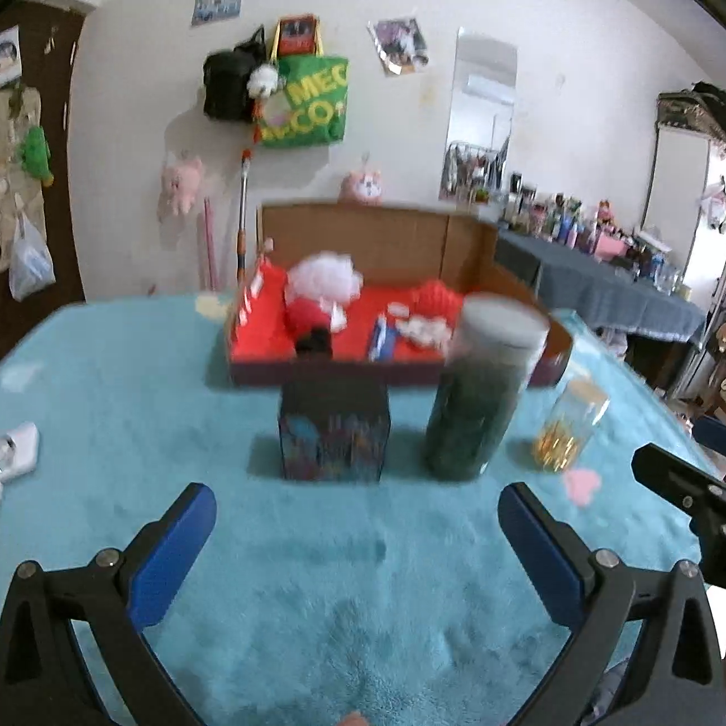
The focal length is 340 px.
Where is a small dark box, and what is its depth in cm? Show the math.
Position in the image: (332, 422)
Edges: (278, 428), (389, 429)
Apparent size = √((389 - 278)² + (429 - 428)²) = 111 px
Real size ≈ 6.8 cm
Depth = focal length × real size / apparent size = 340 × 6.8 / 111 = 20.8 cm
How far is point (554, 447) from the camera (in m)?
0.25
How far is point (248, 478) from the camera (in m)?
0.24
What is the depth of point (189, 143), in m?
1.02
